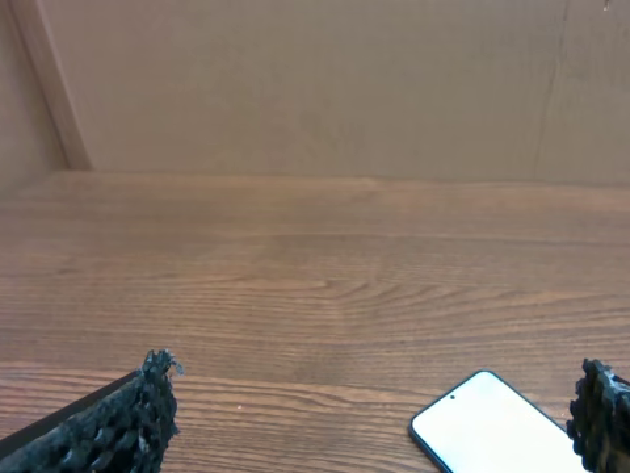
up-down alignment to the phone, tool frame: down by 15.0 cm
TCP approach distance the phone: 11.2 cm
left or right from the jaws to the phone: right
